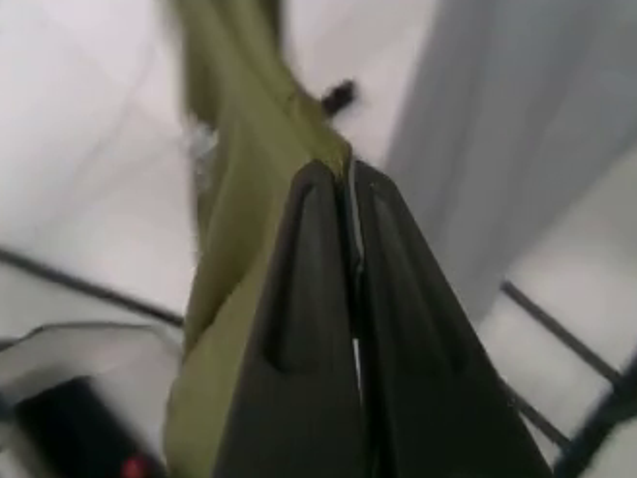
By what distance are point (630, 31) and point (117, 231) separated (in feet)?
2.918

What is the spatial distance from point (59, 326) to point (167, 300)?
0.954 ft

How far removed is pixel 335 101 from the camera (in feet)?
4.059

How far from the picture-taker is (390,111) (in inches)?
49.68

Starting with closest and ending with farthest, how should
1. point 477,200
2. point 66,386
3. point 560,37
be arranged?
point 560,37, point 477,200, point 66,386

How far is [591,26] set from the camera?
0.462 meters

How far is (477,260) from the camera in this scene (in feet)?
2.430

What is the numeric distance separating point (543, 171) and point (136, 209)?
0.758 metres

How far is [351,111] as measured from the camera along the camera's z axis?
1.252 meters

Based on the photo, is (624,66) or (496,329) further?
(496,329)

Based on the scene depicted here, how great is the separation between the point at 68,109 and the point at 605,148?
3.330 feet

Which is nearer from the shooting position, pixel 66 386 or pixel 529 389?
pixel 66 386

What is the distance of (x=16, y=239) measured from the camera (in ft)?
3.568

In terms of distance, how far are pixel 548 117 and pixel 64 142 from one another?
95.0cm

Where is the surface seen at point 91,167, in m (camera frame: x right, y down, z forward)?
(-0.433, -0.137, 1.169)

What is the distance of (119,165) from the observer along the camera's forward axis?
3.855ft

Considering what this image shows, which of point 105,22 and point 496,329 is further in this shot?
point 105,22

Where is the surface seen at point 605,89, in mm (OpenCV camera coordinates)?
(240, -125, 529)

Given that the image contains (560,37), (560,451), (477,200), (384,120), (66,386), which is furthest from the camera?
(384,120)

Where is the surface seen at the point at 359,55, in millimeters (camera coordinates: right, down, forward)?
(86, -392, 1319)

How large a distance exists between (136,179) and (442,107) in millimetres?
771

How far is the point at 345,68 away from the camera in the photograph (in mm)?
1301

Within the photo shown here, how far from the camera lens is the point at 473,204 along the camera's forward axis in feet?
2.086
